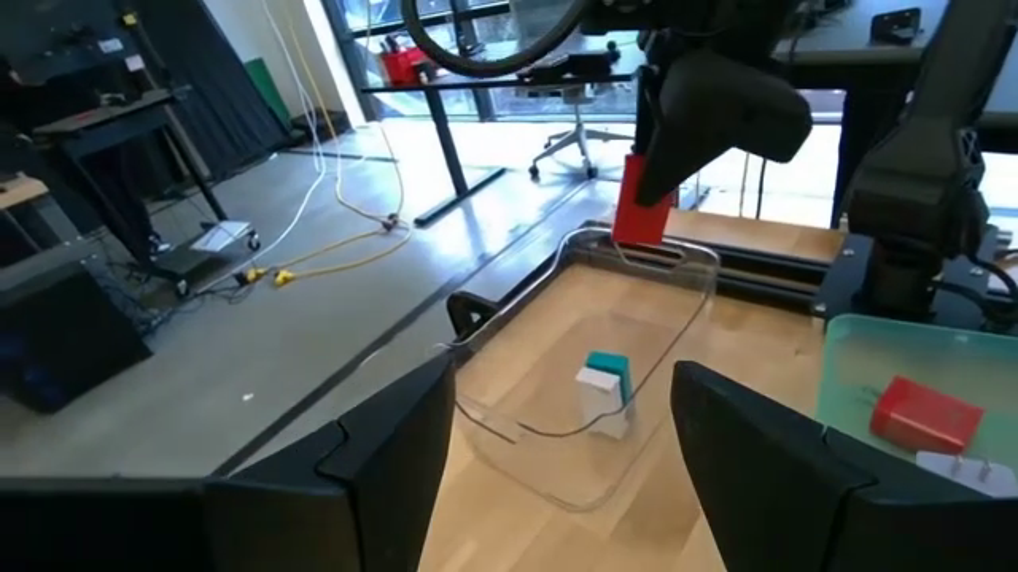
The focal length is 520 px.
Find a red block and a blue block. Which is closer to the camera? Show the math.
Red block: at (928, 421), depth: about 37.1 cm
Blue block: at (606, 363), depth: about 43.9 cm
Compare the depths: 37.1 < 43.9
Answer: red block
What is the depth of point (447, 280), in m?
2.473
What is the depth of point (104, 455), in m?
1.940
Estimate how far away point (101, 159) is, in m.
2.812
